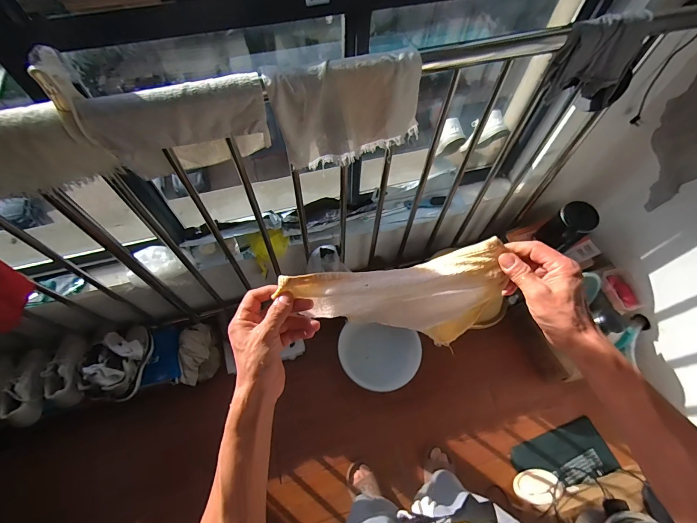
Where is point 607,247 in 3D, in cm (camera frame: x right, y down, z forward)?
(104.7, -5.6, 136.9)

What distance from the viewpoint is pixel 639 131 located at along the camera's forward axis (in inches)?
44.17

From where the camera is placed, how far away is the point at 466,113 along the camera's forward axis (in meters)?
1.737

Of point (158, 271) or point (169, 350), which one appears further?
point (169, 350)

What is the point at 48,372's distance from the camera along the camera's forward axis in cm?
116.0

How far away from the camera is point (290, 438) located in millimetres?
1343

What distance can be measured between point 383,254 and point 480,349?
580 millimetres

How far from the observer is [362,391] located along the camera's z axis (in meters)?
1.374

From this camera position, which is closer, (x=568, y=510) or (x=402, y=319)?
(x=402, y=319)

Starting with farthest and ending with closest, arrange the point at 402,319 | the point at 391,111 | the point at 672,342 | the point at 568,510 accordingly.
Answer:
the point at 672,342
the point at 568,510
the point at 391,111
the point at 402,319

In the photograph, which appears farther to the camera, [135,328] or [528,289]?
[135,328]

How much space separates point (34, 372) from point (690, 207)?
2.268 meters

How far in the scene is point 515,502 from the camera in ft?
4.075

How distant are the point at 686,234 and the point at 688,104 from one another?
1.342 feet

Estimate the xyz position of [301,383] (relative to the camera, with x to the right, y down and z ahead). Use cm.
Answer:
(-19.7, 51.2, 142.0)

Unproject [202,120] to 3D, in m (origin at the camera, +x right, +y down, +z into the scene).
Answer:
(-0.277, -0.268, 0.642)

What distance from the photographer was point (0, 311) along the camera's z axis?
2.733ft

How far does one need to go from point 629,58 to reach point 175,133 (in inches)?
40.69

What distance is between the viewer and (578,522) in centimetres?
104.3

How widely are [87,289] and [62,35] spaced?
2.510 feet

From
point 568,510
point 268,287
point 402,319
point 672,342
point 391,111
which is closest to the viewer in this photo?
point 268,287

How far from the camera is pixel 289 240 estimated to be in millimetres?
1236

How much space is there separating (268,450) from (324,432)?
107.5cm
